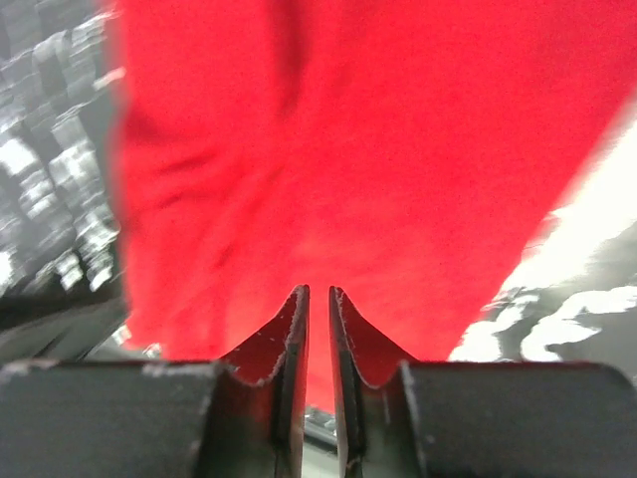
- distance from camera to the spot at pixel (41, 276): 36.8 cm
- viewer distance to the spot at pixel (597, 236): 19.0 cm
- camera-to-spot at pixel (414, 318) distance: 24.9 cm
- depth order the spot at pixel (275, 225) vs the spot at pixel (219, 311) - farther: the spot at pixel (219, 311)
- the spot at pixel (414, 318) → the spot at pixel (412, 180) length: 9.5 cm
